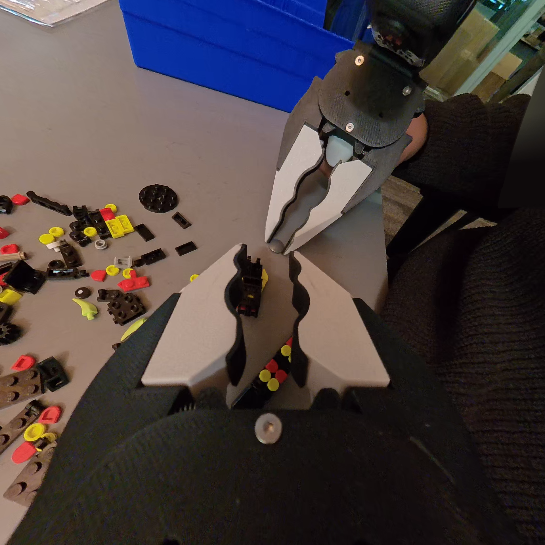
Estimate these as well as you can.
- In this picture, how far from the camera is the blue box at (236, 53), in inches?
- Approx. 11.3 in.
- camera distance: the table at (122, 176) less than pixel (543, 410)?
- No.
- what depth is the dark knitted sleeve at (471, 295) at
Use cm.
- Approx. 18.4 cm.
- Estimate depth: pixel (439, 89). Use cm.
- Approx. 320.2 cm.
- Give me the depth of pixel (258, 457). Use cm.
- Approx. 4.6 cm.
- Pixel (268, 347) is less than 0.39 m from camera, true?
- Yes.
